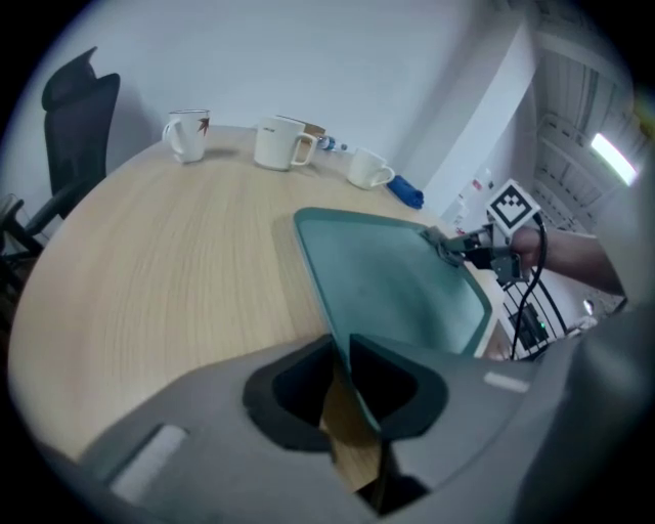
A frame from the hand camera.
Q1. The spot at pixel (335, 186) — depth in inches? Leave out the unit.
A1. 12.6

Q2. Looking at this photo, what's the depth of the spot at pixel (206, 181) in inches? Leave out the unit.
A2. 7.0

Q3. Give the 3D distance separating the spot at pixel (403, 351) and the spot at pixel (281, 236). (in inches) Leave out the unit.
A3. 5.9

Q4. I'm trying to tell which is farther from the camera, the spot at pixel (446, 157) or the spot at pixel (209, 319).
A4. spot at pixel (446, 157)

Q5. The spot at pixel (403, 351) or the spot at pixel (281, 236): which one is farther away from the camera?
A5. spot at pixel (281, 236)

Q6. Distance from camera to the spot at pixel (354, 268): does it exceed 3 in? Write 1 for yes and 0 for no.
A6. 1

